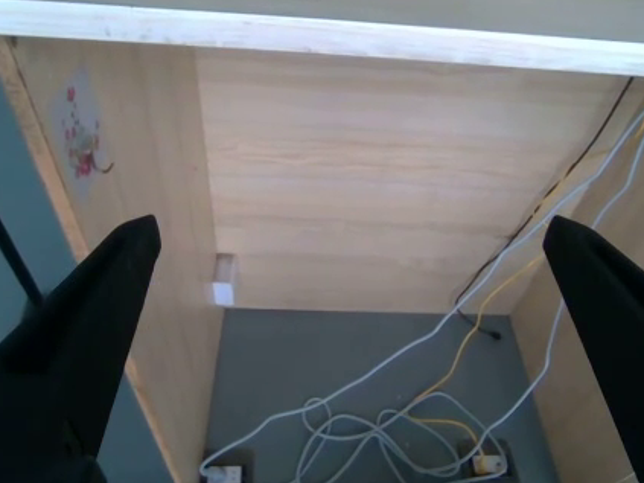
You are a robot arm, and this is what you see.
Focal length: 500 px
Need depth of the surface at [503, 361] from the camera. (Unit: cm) 121.3 cm.
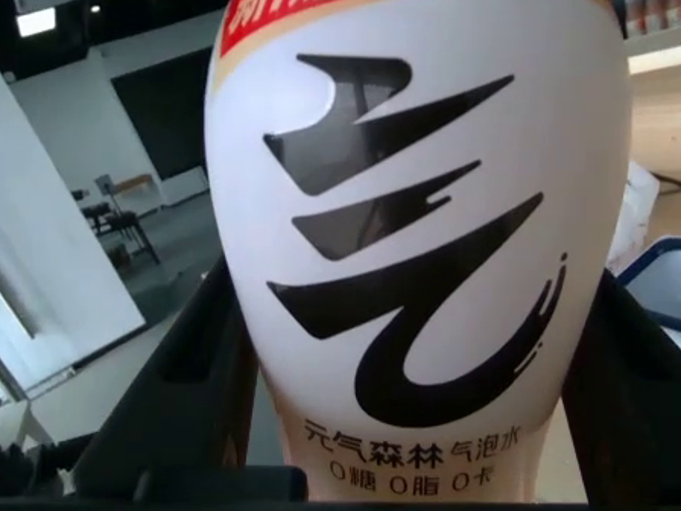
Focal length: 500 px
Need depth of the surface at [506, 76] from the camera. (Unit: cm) 5.9 cm.
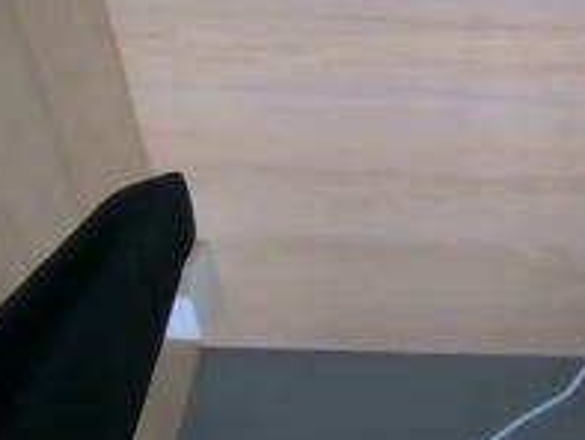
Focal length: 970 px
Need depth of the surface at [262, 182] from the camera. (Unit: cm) 109.4 cm.
